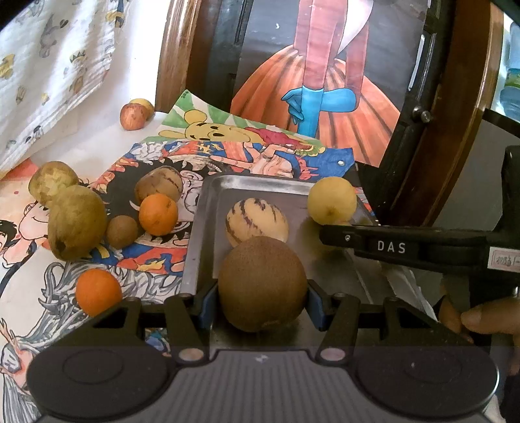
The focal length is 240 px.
- Toward the large brown fruit at [262, 279]: does the striped fruit at [252, 218] go closer to the camera or farther from the camera?
- Closer.
- On the screen, which way vertically is the metal tray at [336, 269] from the yellow fruit at [333, 198]? Up or down?
- Down.
- To get the striped fruit at [252, 218] over to the yellow fruit at [333, 198], would it have to go right or left in the image?
- Right.
- Which way must the metal tray at [336, 269] move to reach the striped fruit at [252, 218], left or right?
- Left.
